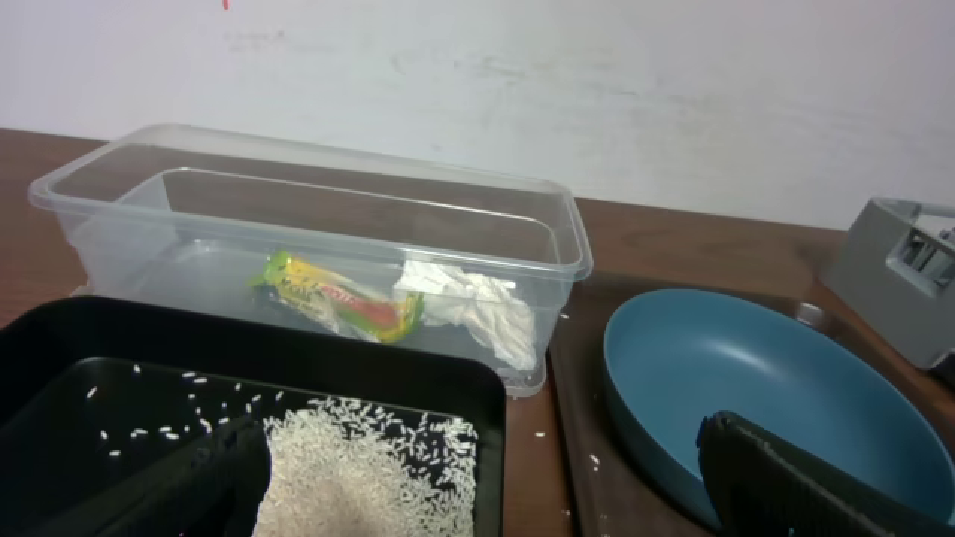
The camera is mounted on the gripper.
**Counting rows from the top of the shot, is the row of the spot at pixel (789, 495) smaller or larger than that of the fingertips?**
larger

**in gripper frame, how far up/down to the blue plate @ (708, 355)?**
15.5 cm down

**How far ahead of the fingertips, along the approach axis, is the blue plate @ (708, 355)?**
24.0 cm

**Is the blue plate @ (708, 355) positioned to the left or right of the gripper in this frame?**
right

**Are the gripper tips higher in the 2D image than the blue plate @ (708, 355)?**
no

